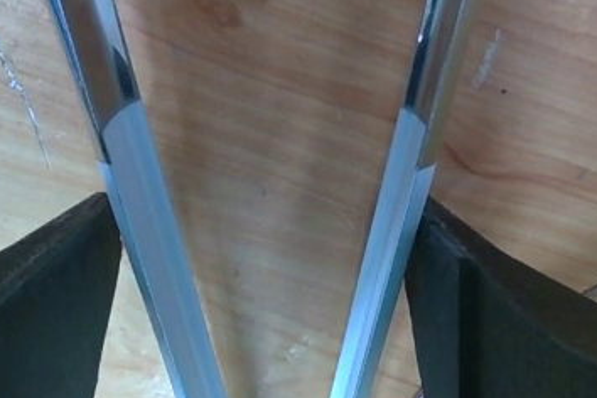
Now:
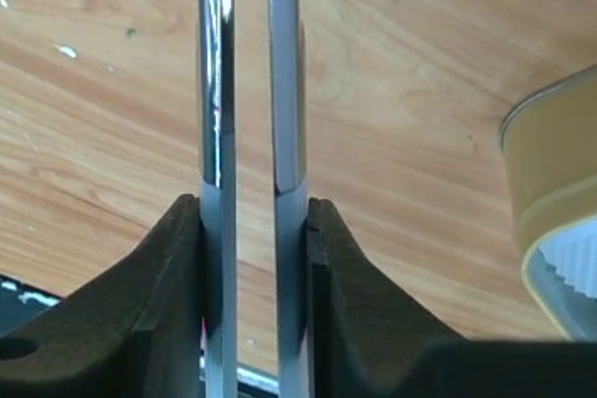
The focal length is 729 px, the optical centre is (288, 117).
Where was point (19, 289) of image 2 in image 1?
out of view
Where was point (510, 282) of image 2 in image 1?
out of view
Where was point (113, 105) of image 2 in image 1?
out of view
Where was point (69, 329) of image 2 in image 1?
on the gripper
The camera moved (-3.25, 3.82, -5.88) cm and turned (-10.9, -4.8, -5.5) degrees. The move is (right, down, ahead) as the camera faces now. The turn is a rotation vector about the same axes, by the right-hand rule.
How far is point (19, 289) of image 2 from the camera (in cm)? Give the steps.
Match in image 1: out of view, so can't triangulate
Depth ≈ 34.0 cm
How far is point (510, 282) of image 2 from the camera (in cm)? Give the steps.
Match in image 1: out of view, so can't triangulate
Depth ≈ 29.0 cm
